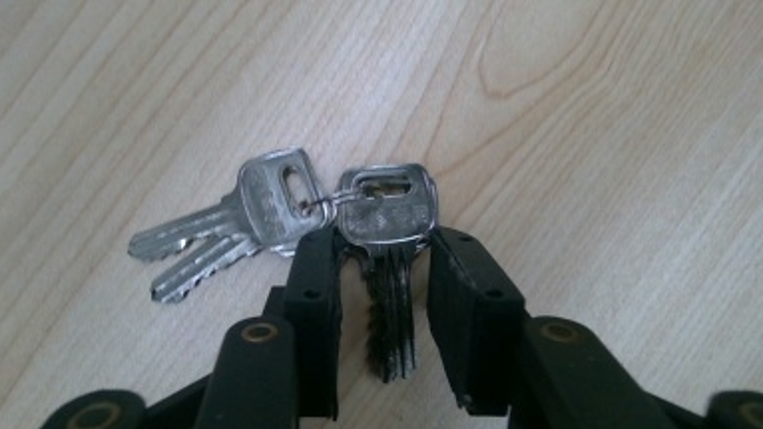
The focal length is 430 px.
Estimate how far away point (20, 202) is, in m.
0.112
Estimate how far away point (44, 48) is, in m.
0.113
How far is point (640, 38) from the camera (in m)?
0.114
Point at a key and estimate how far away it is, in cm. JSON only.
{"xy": [389, 204], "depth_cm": 9.3}
